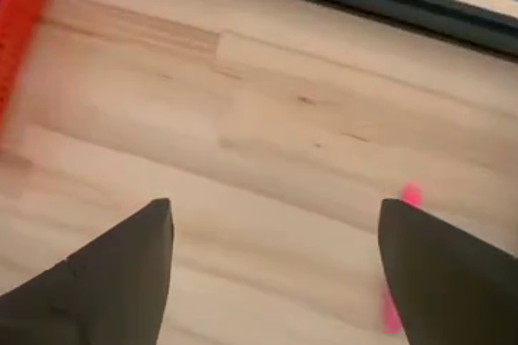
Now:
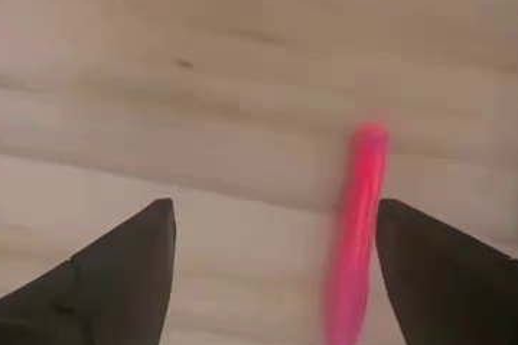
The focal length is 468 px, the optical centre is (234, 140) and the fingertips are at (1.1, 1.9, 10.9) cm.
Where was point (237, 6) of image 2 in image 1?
[346, 121]
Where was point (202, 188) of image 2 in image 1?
[320, 213]
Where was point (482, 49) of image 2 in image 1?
[471, 154]
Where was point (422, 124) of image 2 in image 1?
[440, 190]
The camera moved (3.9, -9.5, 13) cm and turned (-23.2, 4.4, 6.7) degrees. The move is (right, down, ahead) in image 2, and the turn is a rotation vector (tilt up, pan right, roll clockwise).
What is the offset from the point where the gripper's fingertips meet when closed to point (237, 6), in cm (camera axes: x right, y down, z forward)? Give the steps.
In image 1: (346, 121)
Lens distortion: small
Corrected for the turn = (346, 121) rotated by (23.2, -4.4, -6.7) degrees = (303, -94)
Parallax in y = -94 − 6 = -100 px
Pixels from centre = -94 − 140 = -234 px
Depth = (focal length × move down − pixels from centre × move ahead) / parallax = (468 × (-9.5) − (-234) × 13) / (-100) = (-4446 − (-3042)) / (-100) = -1404 / (-100) = 14.0 cm
Right of the camera = (x − centre x) × depth / focal length = (237 − 234) × 14.0 / 468 = 0.1 cm
Down from the camera = (y − centre y) × depth / focal length = (6 − 140) × 14.0 / 468 = -4.0 cm
Offset = (right, down, depth) − fingertips = (0.1, -4.0, 14.0) − (1.1, 1.9, 10.9) = (-1.0, -5.9, 3.1) cm
Between the fingers? no
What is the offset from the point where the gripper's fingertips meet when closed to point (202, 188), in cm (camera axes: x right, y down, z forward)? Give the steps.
In image 1: (320, 213)
Lens distortion: small
Corrected for the turn = (320, 213) rotated by (23.2, -4.4, -6.7) degrees = (281, 12)
Parallax in y = 12 − 188 = -176 px
Pixels from centre = 12 − 140 = -128 px
Depth = (focal length × move down − pixels from centre × move ahead) / parallax = (468 × (-9.5) − (-128) × 13) / (-176) = (-4446 − (-1664)) / (-176) = -2782 / (-176) = 15.8 cm
Right of the camera = (x − centre x) × depth / focal length = (202 − 234) × 15.8 / 468 = -1.1 cm
Down from the camera = (y − centre y) × depth / focal length = (188 − 140) × 15.8 / 468 = 1.6 cm
Offset = (right, down, depth) − fingertips = (-1.1, 1.6, 15.8) − (1.1, 1.9, 10.9) = (-2.2, -0.3, 4.9) cm
Between the fingers? no
